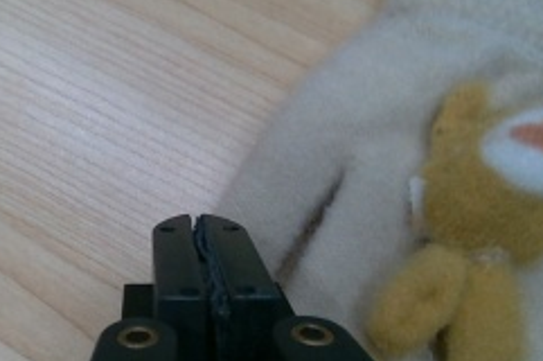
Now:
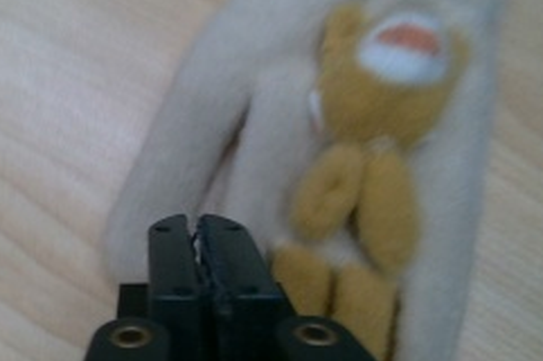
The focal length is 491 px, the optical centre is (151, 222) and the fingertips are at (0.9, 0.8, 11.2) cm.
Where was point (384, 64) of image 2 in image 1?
[515, 166]
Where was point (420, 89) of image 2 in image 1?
out of view
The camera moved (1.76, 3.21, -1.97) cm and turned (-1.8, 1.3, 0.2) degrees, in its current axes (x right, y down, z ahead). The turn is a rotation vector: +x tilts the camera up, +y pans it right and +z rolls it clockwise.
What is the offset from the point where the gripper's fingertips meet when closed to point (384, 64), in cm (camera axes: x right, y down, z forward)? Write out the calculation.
Match in image 1: (515, 166)
Lens distortion: small
Corrected for the turn = (515, 166) rotated by (1.8, -1.3, -0.2) degrees = (499, 150)
Parallax in x = 499 − 384 = 115 px
Pixels from centre = 499 − 151 = 348 px
Depth = (focal length × move right − pixels from centre × move ahead) ÷ parallax = (491 × 1.76 − 348 × (-1.97)) ÷ 115 = (864.16 − (-685.56)) ÷ 115 = 1549.72 ÷ 115 = 13.5 cm
Right of the camera = (x − centre x) × depth ÷ focal length = (384 − 151) × 13.5 ÷ 491 = 6.4 cm
Down from the camera = (y − centre y) × depth ÷ focal length = (64 − 222) × 13.5 ÷ 491 = -4.3 cm
Offset = (right, down, depth) − fingertips = (6.4, -4.3, 13.5) − (0.9, 0.8, 11.2) = (5.5, -5.1, 2.3) cm
Between the fingers? no
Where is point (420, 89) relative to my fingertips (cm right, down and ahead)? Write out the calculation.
Match in image 1: out of view, so can't triangulate
Estimated depth ≈ 13.6 cm
Right of the camera = (x − centre x) × depth ÷ focal length = (420 − 151) × 13.6 ÷ 491 = 7.5 cm
Down from the camera = (y − centre y) × depth ÷ focal length = (89 − 222) × 13.6 ÷ 491 = -3.7 cm
Offset = (right, down, depth) − fingertips = (7.5, -3.7, 13.6) − (0.9, 0.8, 11.2) = (6.6, -4.5, 2.4) cm
Between the fingers? no
